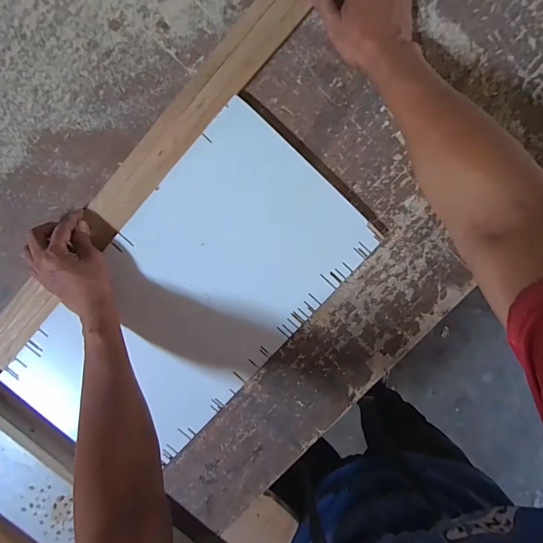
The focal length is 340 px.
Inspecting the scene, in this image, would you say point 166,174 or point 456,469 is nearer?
point 166,174

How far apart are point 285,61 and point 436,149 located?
9.55 inches

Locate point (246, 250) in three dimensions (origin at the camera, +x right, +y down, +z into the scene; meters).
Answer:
(-0.038, -0.027, 0.473)

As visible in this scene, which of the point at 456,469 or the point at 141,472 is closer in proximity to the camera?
the point at 141,472

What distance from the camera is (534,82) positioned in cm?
49.0

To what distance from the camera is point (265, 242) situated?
473 millimetres

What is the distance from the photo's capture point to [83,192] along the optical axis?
0.458m

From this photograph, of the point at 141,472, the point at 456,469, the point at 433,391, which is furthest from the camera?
the point at 433,391

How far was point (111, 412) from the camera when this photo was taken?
32.2 cm

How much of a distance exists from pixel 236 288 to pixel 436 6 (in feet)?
1.442

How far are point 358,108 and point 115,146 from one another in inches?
12.92

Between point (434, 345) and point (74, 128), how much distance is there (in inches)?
52.60

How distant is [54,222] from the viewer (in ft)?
1.447

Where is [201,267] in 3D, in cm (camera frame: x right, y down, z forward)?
(-9.8, -0.4, 46.6)

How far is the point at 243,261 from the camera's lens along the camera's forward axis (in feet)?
1.555

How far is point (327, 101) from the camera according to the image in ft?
1.563

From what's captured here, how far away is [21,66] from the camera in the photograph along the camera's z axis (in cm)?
43.8

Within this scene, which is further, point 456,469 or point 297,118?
point 456,469

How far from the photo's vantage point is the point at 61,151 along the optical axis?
454 millimetres

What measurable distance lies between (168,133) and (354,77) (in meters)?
0.255

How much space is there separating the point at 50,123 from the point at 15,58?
8.8 centimetres

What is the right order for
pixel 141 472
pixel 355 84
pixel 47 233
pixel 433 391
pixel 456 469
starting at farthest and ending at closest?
pixel 433 391 → pixel 456 469 → pixel 355 84 → pixel 47 233 → pixel 141 472

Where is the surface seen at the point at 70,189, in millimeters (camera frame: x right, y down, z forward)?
(-279, -111, 457)
